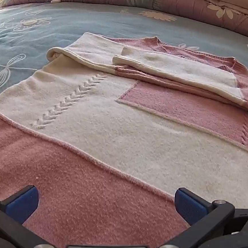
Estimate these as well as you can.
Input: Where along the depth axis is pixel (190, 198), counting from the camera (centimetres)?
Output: 11.1 centimetres
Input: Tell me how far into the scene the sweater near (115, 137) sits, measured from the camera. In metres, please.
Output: 0.220 metres
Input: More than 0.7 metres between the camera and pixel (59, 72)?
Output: no
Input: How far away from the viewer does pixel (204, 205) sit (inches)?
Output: 3.8 inches
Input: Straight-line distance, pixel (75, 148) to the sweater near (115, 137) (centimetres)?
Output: 4.3 centimetres
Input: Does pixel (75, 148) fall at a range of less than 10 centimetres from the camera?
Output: no
